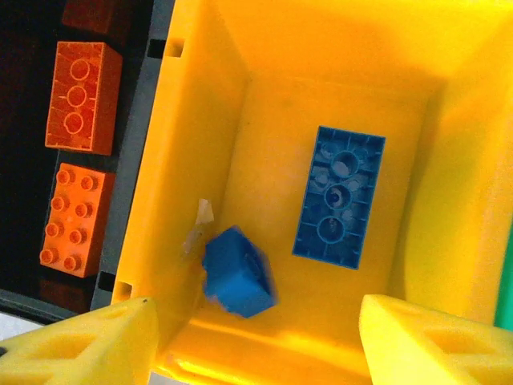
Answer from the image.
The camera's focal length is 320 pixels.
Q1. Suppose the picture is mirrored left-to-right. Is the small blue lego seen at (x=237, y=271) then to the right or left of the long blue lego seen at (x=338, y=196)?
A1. right

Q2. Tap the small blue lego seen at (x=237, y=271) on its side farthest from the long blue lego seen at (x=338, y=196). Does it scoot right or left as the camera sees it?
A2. right

